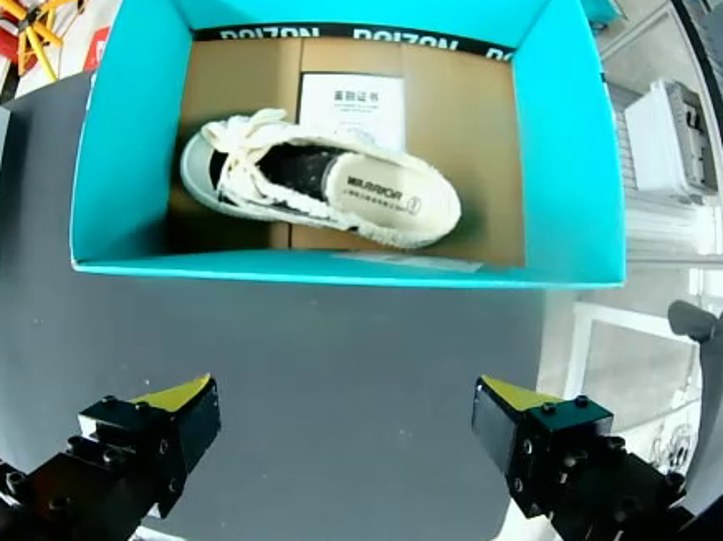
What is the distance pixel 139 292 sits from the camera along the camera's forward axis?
0.34m

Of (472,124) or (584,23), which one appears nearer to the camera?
(584,23)

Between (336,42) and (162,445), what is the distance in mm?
401

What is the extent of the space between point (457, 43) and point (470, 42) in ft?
0.05

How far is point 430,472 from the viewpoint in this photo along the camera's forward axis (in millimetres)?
361

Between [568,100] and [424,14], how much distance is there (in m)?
0.17

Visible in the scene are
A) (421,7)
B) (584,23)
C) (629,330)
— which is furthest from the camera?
(629,330)

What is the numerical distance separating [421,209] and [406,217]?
0.02 m

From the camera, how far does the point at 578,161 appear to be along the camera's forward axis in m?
0.25

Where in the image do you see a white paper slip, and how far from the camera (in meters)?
(351, 101), 0.341 meters

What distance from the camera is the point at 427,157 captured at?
34.6cm

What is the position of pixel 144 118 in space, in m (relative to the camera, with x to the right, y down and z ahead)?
(-0.201, -0.142, 0.258)

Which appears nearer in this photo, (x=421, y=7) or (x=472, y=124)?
(x=421, y=7)

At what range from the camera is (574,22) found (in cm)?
20.8

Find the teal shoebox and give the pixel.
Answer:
(339, 268)

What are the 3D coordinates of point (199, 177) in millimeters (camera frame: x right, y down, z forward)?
(-145, -83, 283)

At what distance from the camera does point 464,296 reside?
35.3 centimetres

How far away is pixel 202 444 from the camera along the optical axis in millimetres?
95

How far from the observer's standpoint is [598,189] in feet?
0.75
